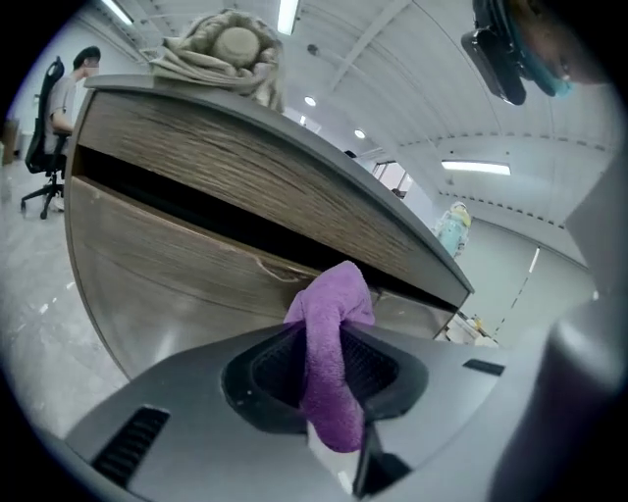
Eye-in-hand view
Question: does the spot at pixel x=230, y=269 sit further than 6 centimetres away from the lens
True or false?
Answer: true

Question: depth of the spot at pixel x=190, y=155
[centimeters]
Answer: 6.9 centimetres

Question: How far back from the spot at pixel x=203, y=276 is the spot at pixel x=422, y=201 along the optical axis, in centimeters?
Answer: 361.1 centimetres

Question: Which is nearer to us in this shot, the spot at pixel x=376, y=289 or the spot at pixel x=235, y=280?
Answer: the spot at pixel x=235, y=280

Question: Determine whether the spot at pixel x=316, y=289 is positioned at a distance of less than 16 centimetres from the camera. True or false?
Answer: true

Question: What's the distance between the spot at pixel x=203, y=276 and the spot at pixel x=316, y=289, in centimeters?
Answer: 9.3 centimetres

